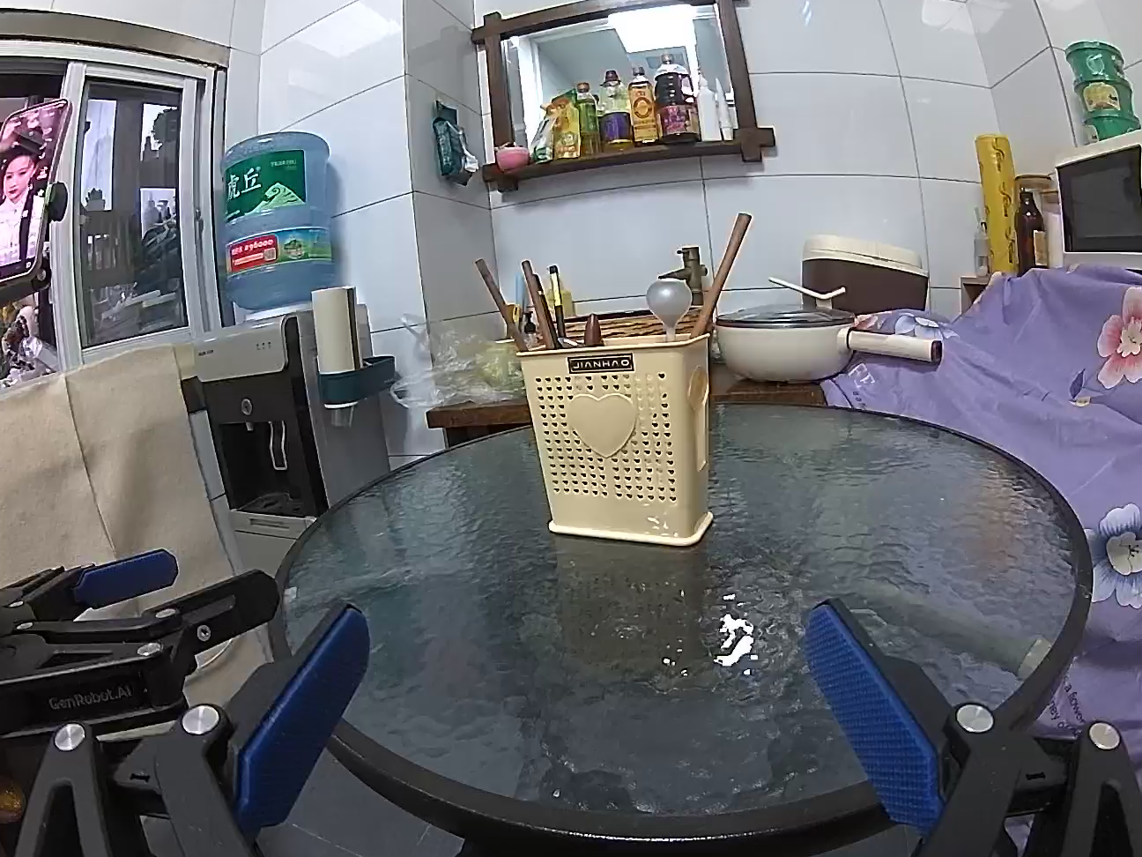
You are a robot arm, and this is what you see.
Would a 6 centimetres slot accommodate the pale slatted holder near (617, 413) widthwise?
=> No.
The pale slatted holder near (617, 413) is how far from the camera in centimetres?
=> The photo places the pale slatted holder near (617, 413) at a depth of 39.7 centimetres.
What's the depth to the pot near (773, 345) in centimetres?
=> The camera sees the pot near (773, 345) at a depth of 91.0 centimetres.
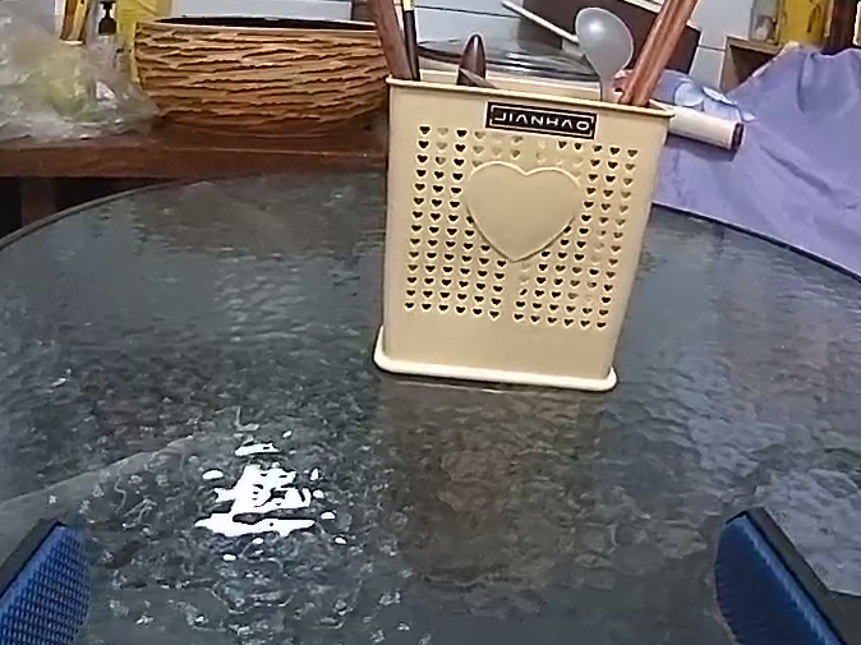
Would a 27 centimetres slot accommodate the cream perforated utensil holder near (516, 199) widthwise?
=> Yes.
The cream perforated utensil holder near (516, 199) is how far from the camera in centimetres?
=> The photo places the cream perforated utensil holder near (516, 199) at a depth of 37.8 centimetres.
